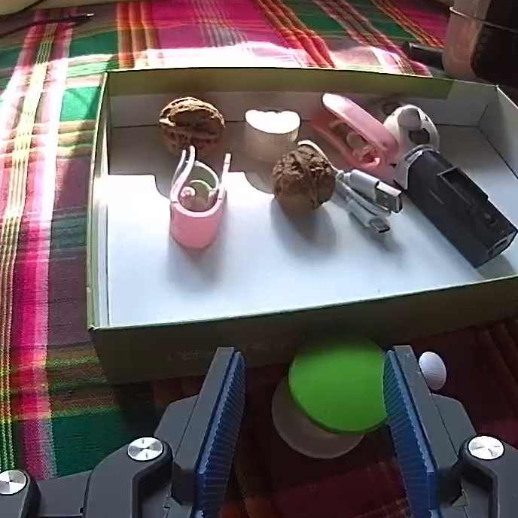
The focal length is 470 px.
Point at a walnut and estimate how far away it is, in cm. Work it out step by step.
Position in the image: (303, 176)
Edge pixels: (275, 198), (328, 161)
Apparent size = √((328 - 275)² + (198 - 161)²) = 65 px
Physical size ≈ 2.9 cm
Distance from the camera = focal length · physical size / apparent size = 470 · 2.9 / 65 = 21.0 cm
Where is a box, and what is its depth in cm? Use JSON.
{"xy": [277, 278], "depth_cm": 18.5}
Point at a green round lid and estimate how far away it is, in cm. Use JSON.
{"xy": [336, 380], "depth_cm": 12.9}
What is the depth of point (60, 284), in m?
0.161
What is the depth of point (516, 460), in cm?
7.2
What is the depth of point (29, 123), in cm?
21.5
